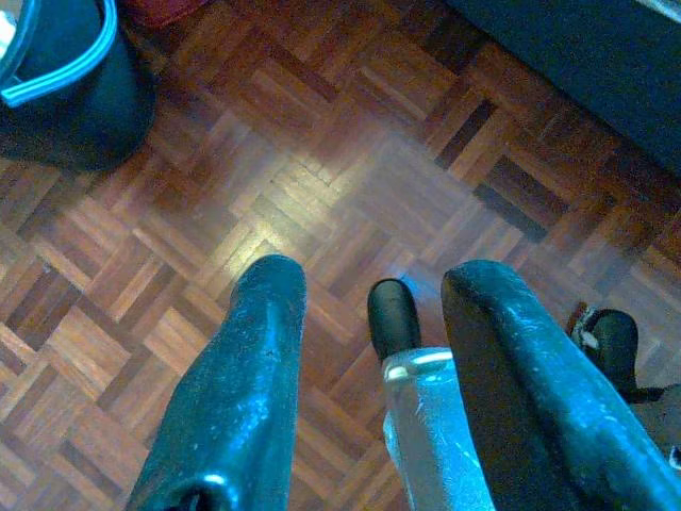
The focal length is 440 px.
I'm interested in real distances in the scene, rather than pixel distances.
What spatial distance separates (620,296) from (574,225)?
12.7 cm

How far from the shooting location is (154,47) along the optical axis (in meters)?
0.681

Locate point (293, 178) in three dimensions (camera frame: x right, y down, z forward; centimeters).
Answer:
(-7.0, -12.0, 66.6)

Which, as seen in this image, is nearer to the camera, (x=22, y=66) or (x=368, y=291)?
(x=22, y=66)

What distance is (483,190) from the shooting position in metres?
0.648

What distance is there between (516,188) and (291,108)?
0.369 meters

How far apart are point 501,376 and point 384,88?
654mm

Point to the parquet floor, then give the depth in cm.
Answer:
(320, 181), 66.3 cm

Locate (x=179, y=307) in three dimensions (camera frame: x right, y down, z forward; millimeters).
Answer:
(-250, 81, 673)

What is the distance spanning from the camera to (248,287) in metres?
0.080

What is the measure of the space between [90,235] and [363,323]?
457mm

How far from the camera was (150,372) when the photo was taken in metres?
0.674

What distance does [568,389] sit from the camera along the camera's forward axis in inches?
2.25

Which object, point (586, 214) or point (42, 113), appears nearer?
point (42, 113)

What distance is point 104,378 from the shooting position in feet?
2.229

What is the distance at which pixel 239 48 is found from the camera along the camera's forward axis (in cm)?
67.4

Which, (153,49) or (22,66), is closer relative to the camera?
(22,66)

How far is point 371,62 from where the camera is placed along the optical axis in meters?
0.661
